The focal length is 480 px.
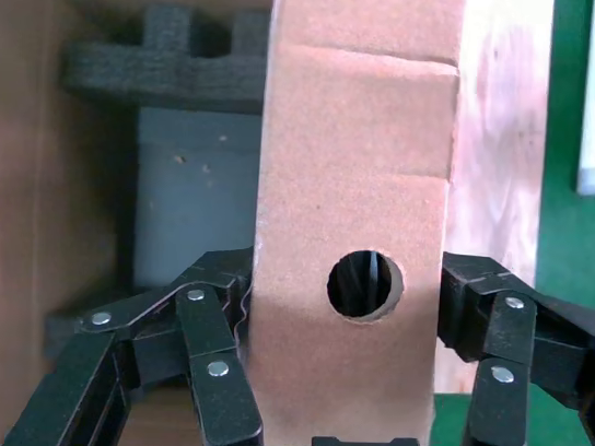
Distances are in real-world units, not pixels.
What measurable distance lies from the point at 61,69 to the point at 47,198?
11.4 centimetres

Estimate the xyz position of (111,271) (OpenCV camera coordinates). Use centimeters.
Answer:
(-21.7, 5.7, 56.3)

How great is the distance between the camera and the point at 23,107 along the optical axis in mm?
383

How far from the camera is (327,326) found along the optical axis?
0.414ft

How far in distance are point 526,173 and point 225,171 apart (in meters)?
0.675

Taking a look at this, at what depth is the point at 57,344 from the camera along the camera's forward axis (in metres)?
0.446

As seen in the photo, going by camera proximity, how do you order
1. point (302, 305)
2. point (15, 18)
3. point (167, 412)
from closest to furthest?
1. point (302, 305)
2. point (15, 18)
3. point (167, 412)

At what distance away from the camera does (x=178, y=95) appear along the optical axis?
0.422m

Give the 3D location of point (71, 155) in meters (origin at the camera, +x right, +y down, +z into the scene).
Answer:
(-0.216, -0.064, 0.463)

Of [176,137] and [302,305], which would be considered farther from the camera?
[176,137]

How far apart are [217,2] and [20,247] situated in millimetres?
263

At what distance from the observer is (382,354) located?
5.02 inches

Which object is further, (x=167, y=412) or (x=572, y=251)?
(x=572, y=251)

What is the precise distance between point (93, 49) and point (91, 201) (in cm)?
16.4

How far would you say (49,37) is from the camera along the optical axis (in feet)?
1.311

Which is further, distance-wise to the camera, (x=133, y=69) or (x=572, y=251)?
(x=572, y=251)

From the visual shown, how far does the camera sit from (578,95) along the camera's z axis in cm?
106.6

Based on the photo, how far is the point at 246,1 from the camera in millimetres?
403

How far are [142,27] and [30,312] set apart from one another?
280mm

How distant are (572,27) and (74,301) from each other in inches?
44.74

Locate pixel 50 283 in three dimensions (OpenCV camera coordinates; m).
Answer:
(-0.230, 0.057, 0.452)

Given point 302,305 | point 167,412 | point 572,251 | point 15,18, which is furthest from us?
point 572,251

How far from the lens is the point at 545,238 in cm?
110.9
